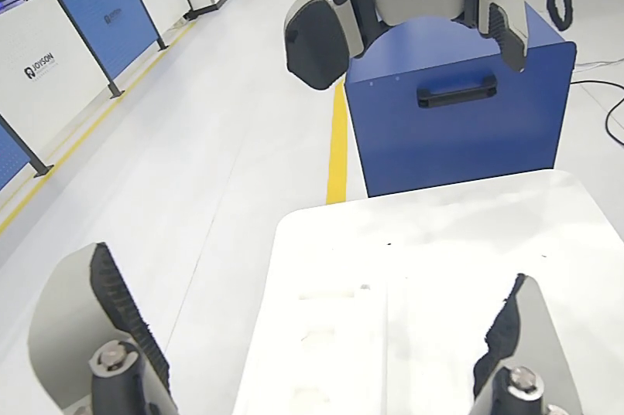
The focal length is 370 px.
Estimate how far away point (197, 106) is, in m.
3.105
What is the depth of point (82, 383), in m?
0.081
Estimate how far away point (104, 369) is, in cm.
8.0
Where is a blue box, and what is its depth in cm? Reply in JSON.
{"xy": [429, 62], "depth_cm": 67.9}
